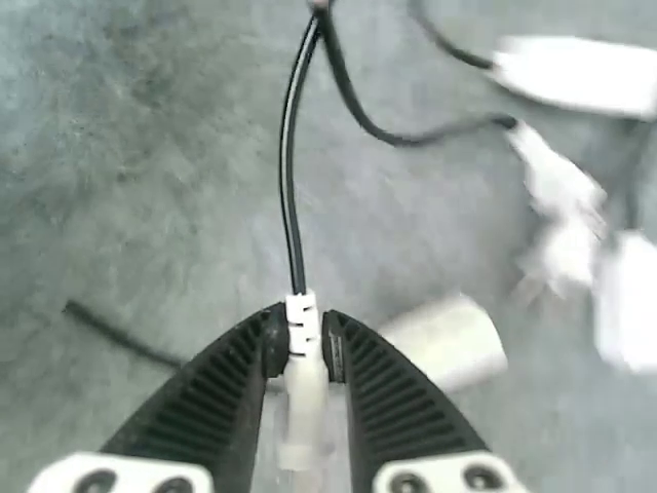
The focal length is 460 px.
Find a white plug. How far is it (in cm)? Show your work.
Position in the image: (562, 190)
Edges: (531, 196), (563, 157)
Size in pixels = sqrt((563 - 531)^2 + (196 - 157)^2) = 50 px
Actual size ≈ 2.0 cm
Depth = focal length * actual size / size in pixels = 460 * 2.0 / 50 = 18.4 cm
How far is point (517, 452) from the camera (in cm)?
22.7
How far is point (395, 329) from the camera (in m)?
0.19
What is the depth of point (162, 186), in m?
0.17
